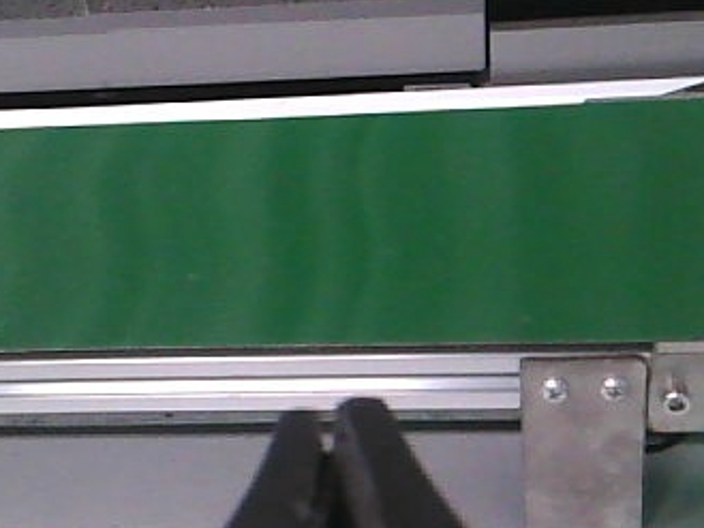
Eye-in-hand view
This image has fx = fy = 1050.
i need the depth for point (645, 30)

58.2 cm.

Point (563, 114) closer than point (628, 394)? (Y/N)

N.

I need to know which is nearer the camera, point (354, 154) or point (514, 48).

Point (354, 154).

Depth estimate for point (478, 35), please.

58.8 cm.

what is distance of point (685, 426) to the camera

29.3 cm.

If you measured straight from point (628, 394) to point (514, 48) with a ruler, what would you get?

34.2 cm.

